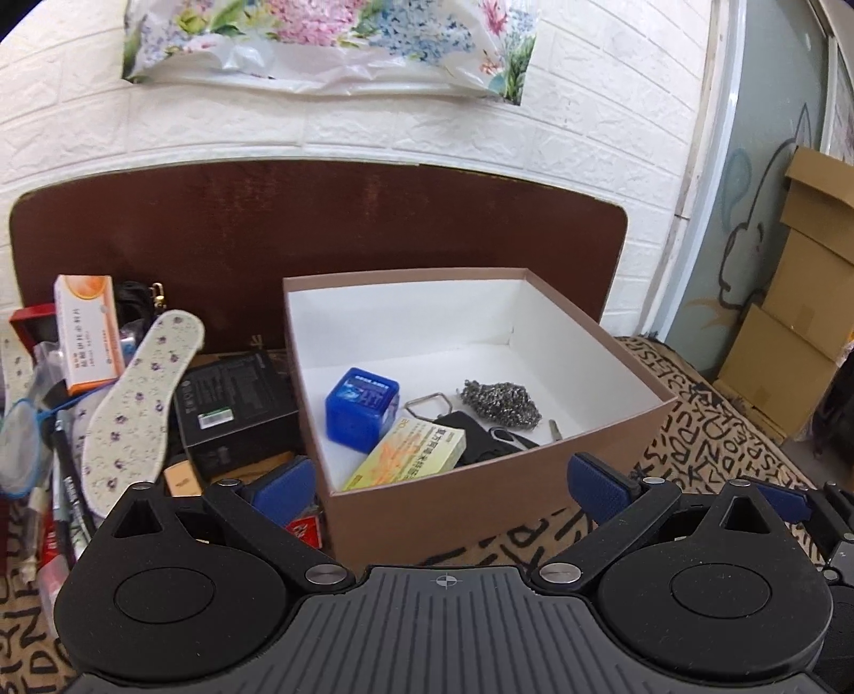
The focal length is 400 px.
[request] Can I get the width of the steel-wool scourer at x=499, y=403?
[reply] 4.5 cm
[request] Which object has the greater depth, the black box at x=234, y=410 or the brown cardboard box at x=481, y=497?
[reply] the black box
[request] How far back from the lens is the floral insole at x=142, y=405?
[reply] 27.2 cm
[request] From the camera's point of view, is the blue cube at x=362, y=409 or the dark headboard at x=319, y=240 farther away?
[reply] the dark headboard
